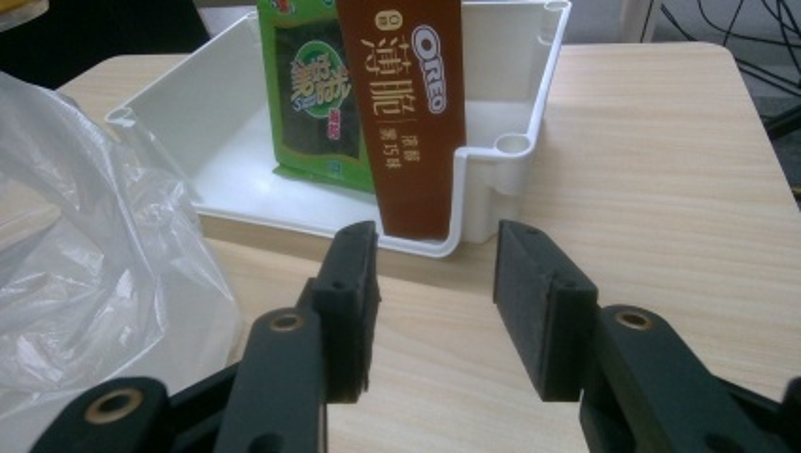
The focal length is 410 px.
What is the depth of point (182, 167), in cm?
34.2
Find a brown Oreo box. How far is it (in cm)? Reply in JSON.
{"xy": [401, 33], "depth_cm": 17.8}
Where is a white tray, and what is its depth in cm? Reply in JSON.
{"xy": [195, 117], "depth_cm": 34.9}
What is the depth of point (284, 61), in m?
0.29
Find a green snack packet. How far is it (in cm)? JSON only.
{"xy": [318, 142], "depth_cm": 30.2}
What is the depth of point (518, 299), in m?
0.09
